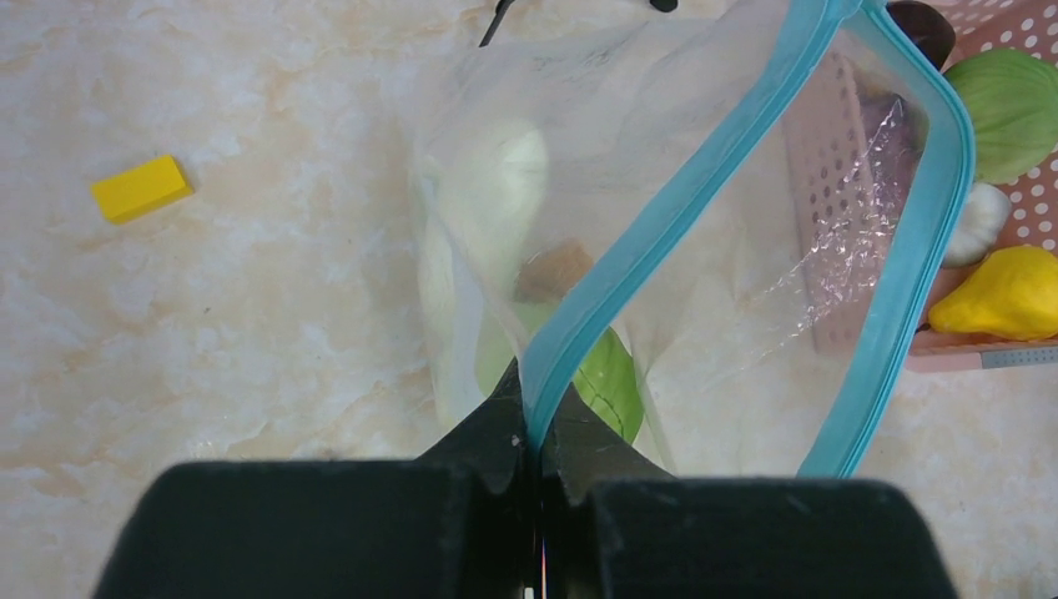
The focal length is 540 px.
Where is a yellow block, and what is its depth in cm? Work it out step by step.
Position in the image: (130, 194)
Opposite edges: (100, 206), (181, 173)
Apparent size = √((181 − 100)² + (206 − 173)²) = 87 px
Real size ≈ 5.1 cm
Depth = focal length × real size ÷ apparent size = 540 × 5.1 ÷ 87 = 31.7 cm
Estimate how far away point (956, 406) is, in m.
0.433
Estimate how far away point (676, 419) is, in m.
0.390
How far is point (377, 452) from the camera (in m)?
0.350
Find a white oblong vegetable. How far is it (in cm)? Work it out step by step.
Position in the image: (986, 212)
Opposite edges: (964, 265), (996, 187)
Apparent size = √((996 − 964)² + (265 − 187)²) = 84 px
Real size ≈ 6.2 cm
Depth = focal length × real size ÷ apparent size = 540 × 6.2 ÷ 84 = 39.9 cm
